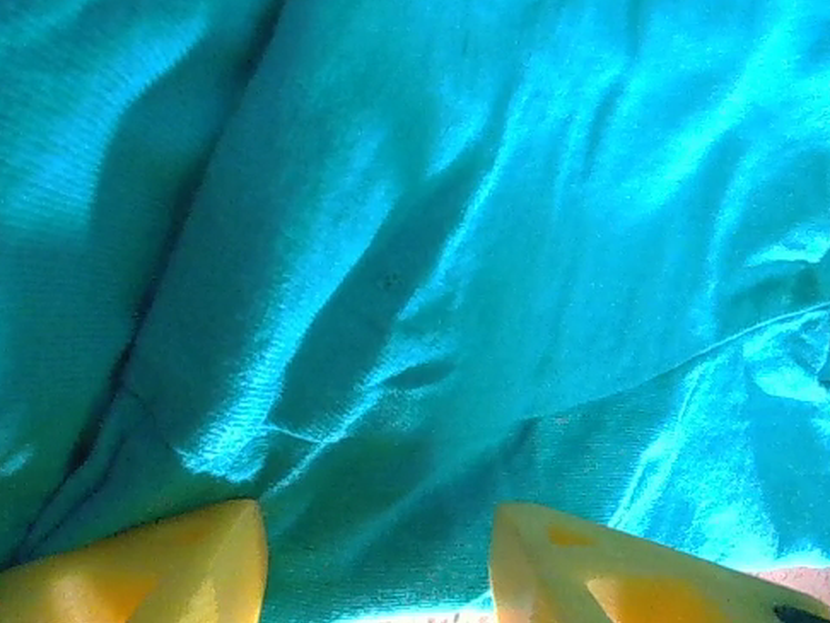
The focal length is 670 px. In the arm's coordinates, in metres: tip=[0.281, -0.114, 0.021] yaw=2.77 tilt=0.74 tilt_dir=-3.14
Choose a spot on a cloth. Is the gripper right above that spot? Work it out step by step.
Cloth: at (385, 210)
Going straight down, the gripper lands at: (339, 511)
Gap right in the picture ~ 0.007 m
Gap up in the picture ~ 0.045 m
Picture right, in the arm's axes = (cos(yaw), sin(yaw)) = (cos(2.77), sin(2.77)) = (-0.932, 0.363)
Picture up, in the arm's axes = (-sin(yaw), cos(yaw)) = (-0.363, -0.932)
Move = gap right * picture right + gap up * picture up = 0.007 * (-0.932, 0.363) + 0.045 * (-0.363, -0.932) = (-0.023, -0.039) m
Goal = tip + move = (0.281, -0.114) + (-0.023, -0.039) = (0.258, -0.153) m
Distance to move = sqrt((-0.023)**2 + (-0.039)**2) = 0.045 m
Lined up (within 0.02 m)? 0.045 >= 0.02, so no
